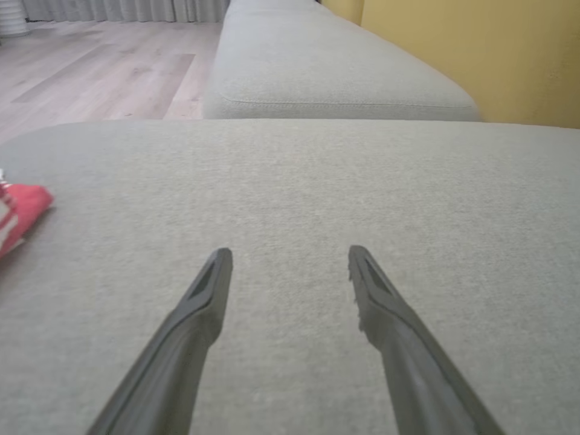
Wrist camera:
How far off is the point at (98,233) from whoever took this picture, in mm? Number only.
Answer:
195
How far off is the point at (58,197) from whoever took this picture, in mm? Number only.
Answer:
225
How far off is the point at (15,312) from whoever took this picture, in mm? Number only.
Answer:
150
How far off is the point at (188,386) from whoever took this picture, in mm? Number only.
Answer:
68
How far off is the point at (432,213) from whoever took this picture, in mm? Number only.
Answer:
222
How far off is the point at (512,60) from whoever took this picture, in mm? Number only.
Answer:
572
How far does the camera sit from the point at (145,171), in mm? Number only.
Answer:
256
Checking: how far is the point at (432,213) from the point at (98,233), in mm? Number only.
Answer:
237
